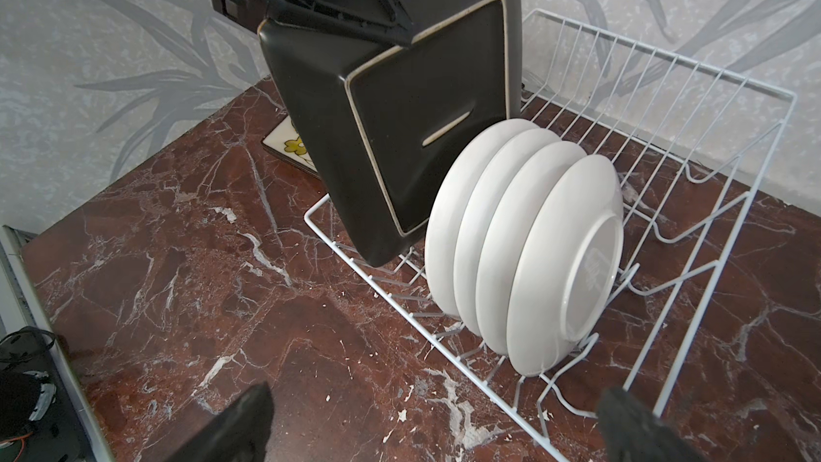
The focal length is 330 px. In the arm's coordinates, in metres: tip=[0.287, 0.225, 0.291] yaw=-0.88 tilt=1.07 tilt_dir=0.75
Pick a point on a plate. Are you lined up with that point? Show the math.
Plate: pixel (473, 159)
Where the gripper would land if lowered vertically: (455, 438)
Offset right in the image ≈ 0.029 m
Offset up in the image ≈ 0.173 m
Image right, in the arm's axes = (cos(yaw), sin(yaw)) = (cos(-0.88), sin(-0.88)) = (0.637, -0.771)
Image up, in the arm's axes = (-sin(yaw), cos(yaw)) = (0.771, 0.637)
Move = offset right × image right + offset up × image up = 0.029 × (0.637, -0.771) + 0.173 × (0.771, 0.637) = (0.152, 0.088) m
Target = tip + move = (0.287, 0.225) + (0.152, 0.088) = (0.439, 0.313) m
Length of the move = √(0.152² + 0.088²) = 0.176 m
Lined up (within 0.02 m)? 0.176 ≥ 0.02, so no
